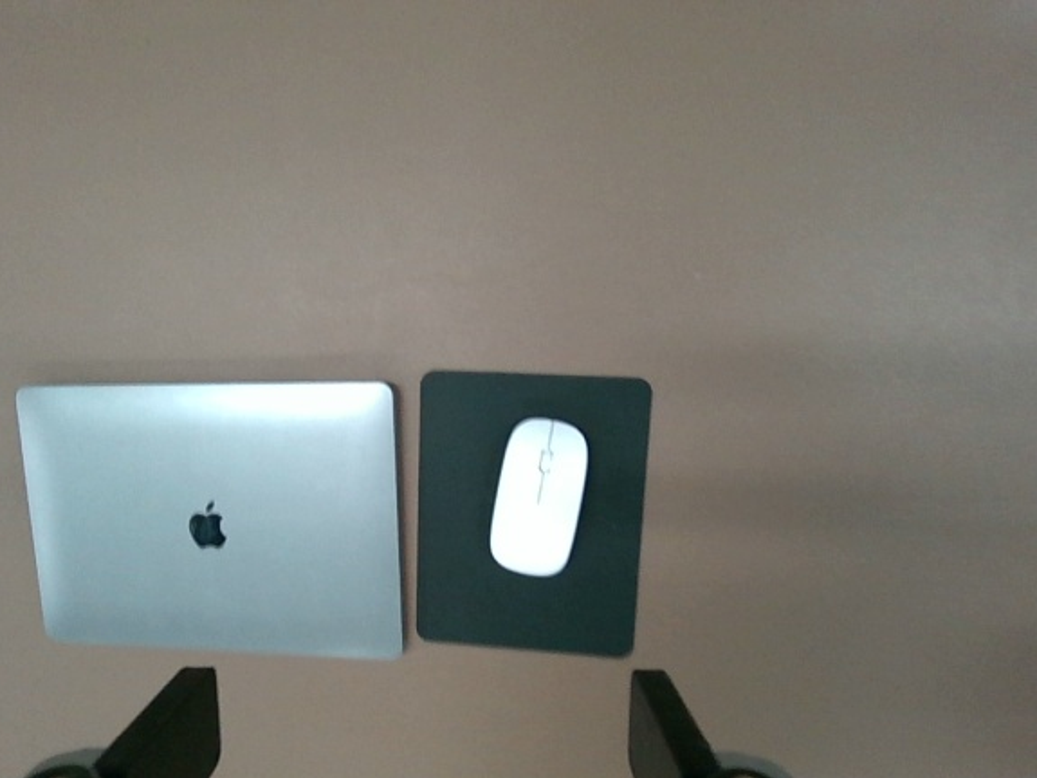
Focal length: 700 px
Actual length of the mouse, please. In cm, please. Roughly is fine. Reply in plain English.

That's around 11 cm.

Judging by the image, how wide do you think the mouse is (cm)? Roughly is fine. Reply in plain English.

Probably around 6 cm.

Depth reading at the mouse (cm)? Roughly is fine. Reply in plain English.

I'd estimate 48 cm.

